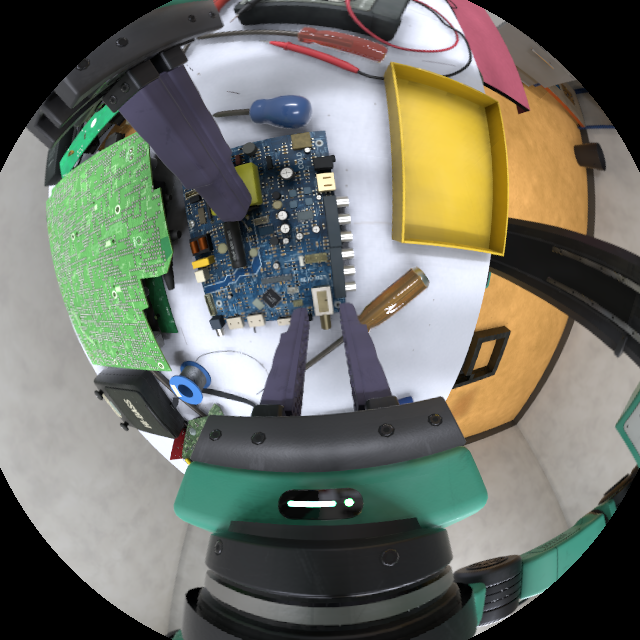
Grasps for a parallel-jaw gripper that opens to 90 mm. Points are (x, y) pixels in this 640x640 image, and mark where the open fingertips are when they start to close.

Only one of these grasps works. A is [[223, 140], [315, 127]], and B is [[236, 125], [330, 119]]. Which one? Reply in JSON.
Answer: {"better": "B", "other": "slips"}

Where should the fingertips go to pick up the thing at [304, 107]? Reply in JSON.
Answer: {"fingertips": [[234, 127], [332, 112]]}

